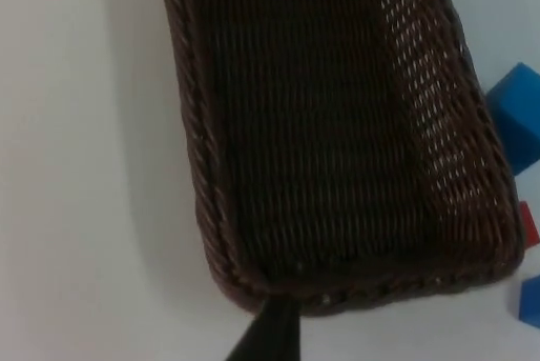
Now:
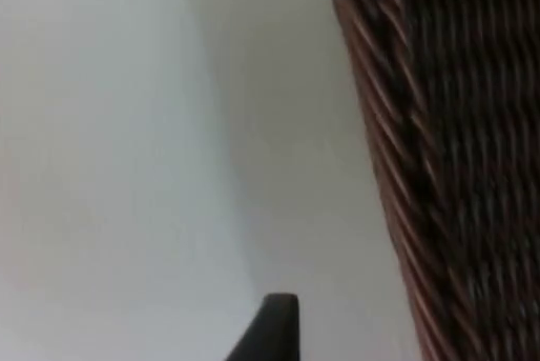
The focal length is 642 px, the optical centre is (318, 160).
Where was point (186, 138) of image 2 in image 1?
[97, 42]
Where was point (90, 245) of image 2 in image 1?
[39, 78]
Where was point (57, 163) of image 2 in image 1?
[28, 41]
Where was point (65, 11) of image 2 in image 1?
out of view
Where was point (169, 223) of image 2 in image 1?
[82, 76]
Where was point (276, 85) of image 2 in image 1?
[150, 28]
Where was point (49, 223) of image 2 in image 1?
[19, 65]
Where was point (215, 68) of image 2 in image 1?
[118, 16]
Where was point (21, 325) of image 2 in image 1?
out of view
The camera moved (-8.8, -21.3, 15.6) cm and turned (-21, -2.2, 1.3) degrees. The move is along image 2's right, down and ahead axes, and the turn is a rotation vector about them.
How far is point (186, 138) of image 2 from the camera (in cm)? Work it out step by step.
In image 1: (97, 42)
Lens distortion: small
Without the rotation = (97, 42) rotated by (21, 2.2, -1.3) degrees = (88, -222)
Disparity in y = -222 - 138 = -360 px
Pixels from centre = -222 - 160 = -382 px
Depth = (focal length · move down - pixels from centre · move ahead) / disparity = (642 · (-21.3) - (-382) · 15.6) / (-360) = (-13674.6 - (-5959.2)) / (-360) = -7715.4 / (-360) = 21.4 cm
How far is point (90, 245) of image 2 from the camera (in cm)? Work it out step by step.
In image 1: (39, 78)
Lens distortion: small
Without the rotation = (39, 78) rotated by (21, 2.2, -1.3) degrees = (31, -174)
Disparity in y = -174 - 245 = -419 px
Pixels from centre = -174 - 160 = -334 px
Depth = (focal length · move down - pixels from centre · move ahead) / disparity = (642 · (-21.3) - (-334) · 15.6) / (-419) = (-13674.6 - (-5210.4)) / (-419) = -8464.2 / (-419) = 20.2 cm
